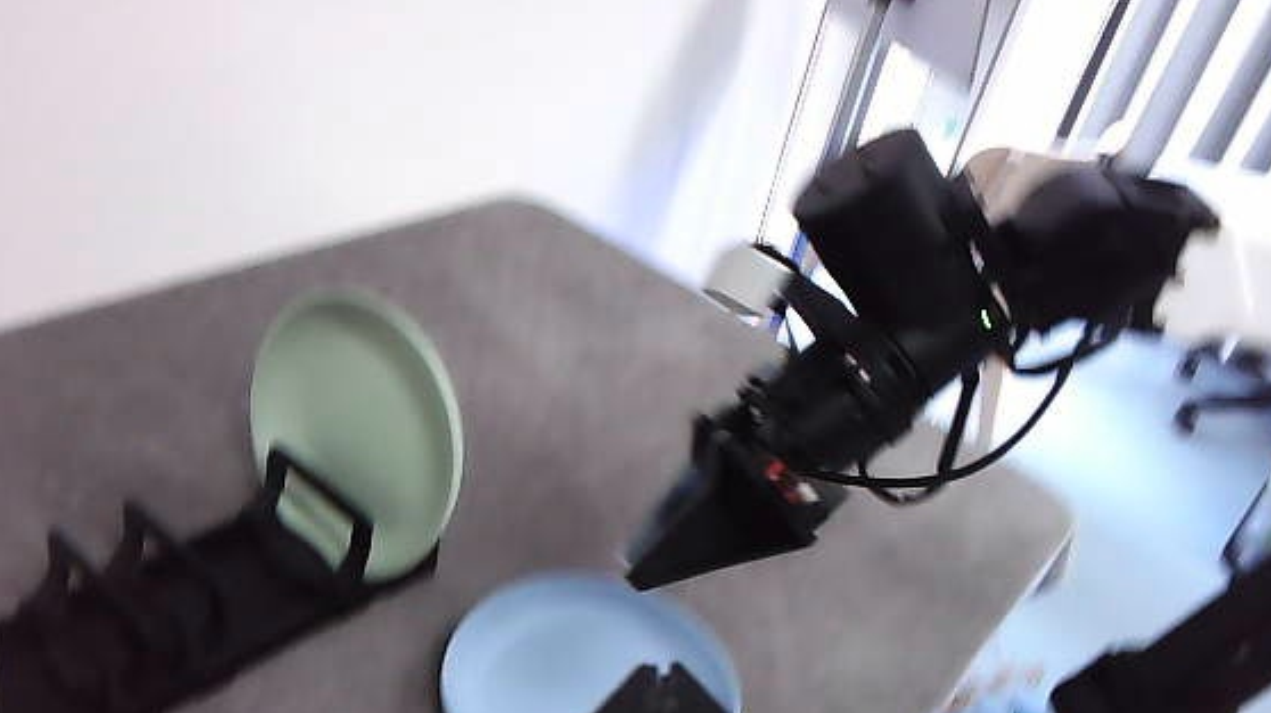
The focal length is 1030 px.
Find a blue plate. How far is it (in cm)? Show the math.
Pixel: (563, 679)
Edges: (439, 711), (703, 624)
Size in the image = sqrt((703 - 439)^2 + (711 - 624)^2) = 278 px
Actual size: about 19.7 cm
Distance = focal length * actual size / size in the image = 1030 * 19.7 / 278 = 73.0 cm
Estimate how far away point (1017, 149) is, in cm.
47.9
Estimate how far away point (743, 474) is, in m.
0.472
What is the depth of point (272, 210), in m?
1.001
